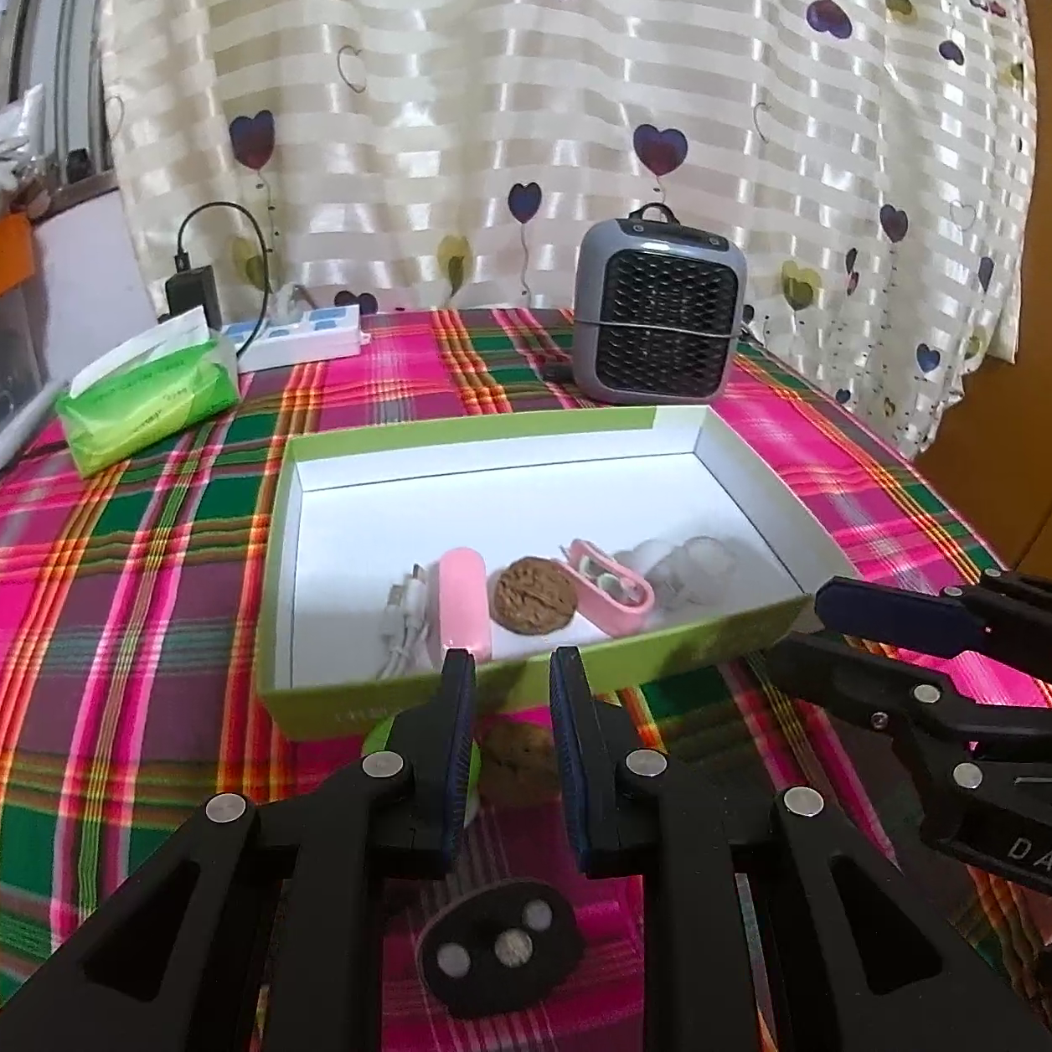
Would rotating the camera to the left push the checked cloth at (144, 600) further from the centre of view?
no

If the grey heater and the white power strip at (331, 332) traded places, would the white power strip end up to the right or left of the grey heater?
right

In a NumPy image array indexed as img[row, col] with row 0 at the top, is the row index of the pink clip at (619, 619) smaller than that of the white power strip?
no

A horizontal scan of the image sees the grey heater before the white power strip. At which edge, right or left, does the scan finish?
left

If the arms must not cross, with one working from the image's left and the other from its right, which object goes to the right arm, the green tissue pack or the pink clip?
the pink clip

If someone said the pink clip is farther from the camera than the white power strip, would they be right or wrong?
wrong

